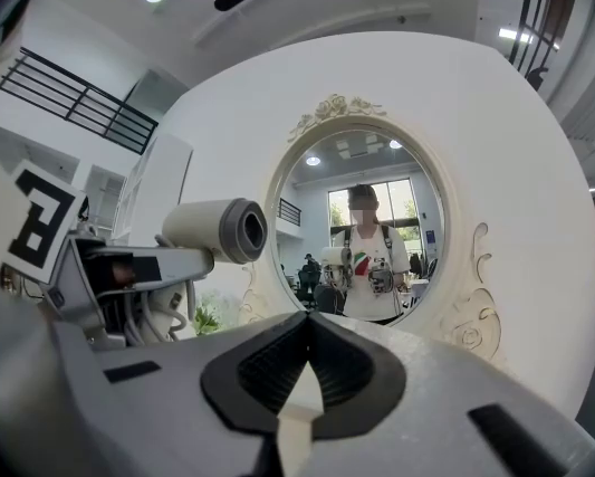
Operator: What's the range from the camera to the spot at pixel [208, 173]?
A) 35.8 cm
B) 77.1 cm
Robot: B
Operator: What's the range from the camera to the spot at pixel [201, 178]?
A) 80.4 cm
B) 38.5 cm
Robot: A
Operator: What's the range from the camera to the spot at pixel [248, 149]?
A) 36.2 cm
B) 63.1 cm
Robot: B
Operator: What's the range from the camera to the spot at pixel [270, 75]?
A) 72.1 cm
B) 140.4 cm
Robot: A
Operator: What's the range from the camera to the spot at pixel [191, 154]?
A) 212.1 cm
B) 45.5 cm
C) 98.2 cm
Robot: C
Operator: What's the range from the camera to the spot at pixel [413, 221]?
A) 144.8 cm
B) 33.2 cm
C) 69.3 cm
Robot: B
